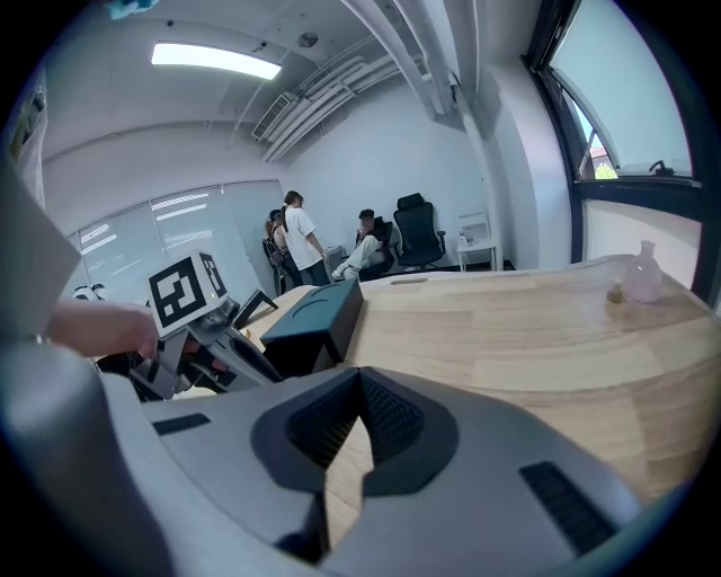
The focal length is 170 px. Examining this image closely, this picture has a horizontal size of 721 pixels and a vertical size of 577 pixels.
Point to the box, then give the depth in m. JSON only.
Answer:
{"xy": [316, 317], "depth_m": 0.296}

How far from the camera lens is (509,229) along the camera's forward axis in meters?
1.504

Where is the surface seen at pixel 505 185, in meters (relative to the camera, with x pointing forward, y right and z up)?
(1.283, 1.478, 1.027)

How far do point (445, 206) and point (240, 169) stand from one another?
10.913 ft

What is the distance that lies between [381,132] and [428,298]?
264.8 cm

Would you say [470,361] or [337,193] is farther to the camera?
[337,193]

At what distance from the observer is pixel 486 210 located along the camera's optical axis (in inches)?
68.23

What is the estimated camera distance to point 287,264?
2.500 m

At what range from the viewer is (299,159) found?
8.779 ft

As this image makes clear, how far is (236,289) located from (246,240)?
2.628 ft

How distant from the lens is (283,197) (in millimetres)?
2937

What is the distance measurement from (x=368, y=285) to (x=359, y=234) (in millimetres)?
1867

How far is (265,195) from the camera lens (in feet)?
8.679

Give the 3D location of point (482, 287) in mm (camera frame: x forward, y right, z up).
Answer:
(327, 266, -5)

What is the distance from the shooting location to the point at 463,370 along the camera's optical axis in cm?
17.7

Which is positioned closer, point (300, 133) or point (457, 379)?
point (457, 379)

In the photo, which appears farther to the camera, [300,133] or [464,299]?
[300,133]

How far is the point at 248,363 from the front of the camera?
0.168 meters
